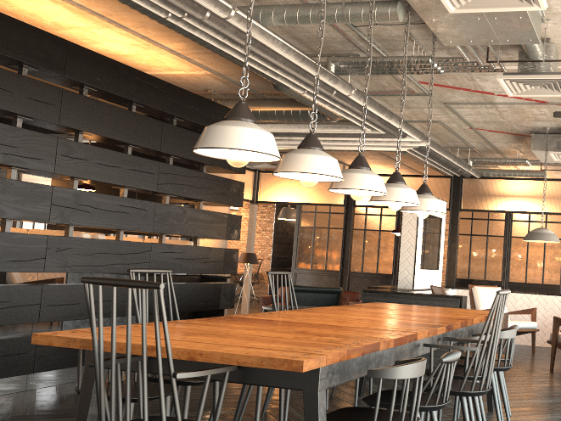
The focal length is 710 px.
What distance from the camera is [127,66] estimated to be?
6.78m

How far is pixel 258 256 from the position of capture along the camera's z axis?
1911 cm

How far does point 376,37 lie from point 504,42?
53.8 inches

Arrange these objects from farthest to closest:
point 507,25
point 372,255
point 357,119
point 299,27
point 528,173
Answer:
point 372,255
point 528,173
point 357,119
point 299,27
point 507,25

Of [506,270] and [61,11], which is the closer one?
[61,11]

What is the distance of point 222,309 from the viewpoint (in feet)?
27.3

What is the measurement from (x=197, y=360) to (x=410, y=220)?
6.74 metres

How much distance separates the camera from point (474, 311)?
5.65 meters

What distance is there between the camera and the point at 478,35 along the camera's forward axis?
5037 mm

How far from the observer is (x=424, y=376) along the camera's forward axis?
7.13m

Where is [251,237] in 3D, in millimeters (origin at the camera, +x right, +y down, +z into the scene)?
(-474, 499, 13671)

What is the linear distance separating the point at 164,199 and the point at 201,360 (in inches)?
195

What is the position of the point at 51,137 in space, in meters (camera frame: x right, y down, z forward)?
(-1.70, -0.57, 6.09)

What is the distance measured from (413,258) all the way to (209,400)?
13.3 feet

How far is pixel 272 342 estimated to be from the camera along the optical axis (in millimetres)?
2988

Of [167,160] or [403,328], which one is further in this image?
[167,160]

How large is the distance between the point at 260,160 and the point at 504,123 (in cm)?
655

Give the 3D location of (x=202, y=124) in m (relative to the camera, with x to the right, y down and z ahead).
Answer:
(-0.76, -0.89, 7.77)

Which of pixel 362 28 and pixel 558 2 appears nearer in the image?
pixel 558 2

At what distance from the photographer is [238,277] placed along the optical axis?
19.3m

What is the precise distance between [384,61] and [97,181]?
103 inches

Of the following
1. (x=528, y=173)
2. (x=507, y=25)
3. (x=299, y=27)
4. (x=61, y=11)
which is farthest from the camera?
(x=528, y=173)

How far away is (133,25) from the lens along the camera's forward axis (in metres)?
6.76
